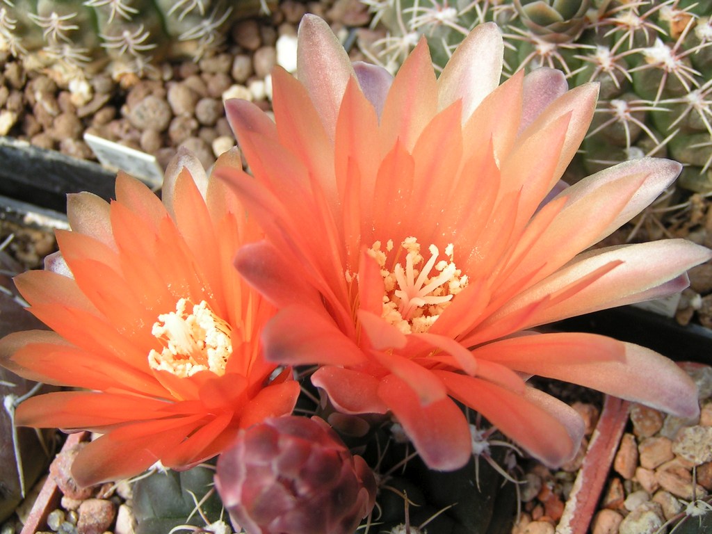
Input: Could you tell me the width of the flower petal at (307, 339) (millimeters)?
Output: around 6 mm
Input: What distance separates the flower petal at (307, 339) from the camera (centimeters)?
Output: around 11.0 cm
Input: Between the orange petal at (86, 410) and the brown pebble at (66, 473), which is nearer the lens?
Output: the orange petal
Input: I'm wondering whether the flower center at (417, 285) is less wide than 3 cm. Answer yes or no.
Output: yes
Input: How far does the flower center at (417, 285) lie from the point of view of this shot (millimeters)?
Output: around 135 mm
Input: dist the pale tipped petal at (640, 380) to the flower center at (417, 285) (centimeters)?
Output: around 3.1 cm
